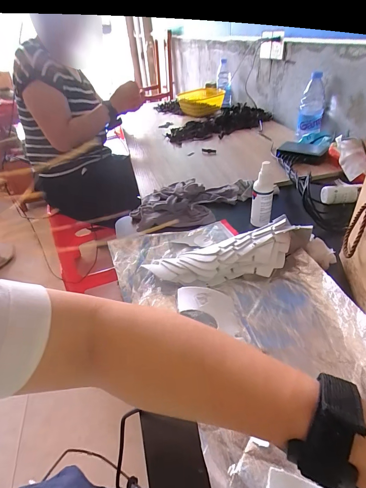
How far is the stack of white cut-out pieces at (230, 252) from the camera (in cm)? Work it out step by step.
Opposite edges: (155, 276), (312, 226)
True span ≈ 27.6 cm
Span in the image = √((312 - 155)² + (276 - 226)²) = 165 px
Focal length ≈ 290 px
Distance from the camera = focal length · true span / span in the image = 290 · 27.6 / 165 = 48.5 cm
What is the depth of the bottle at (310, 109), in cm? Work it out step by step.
Opposite edges: (317, 71), (306, 135)
True span ≈ 20.8 cm
Span in the image = √((317 - 306)² + (135 - 71)²) = 65 px
Distance from the camera = focal length · true span / span in the image = 290 · 20.8 / 65 = 92.8 cm
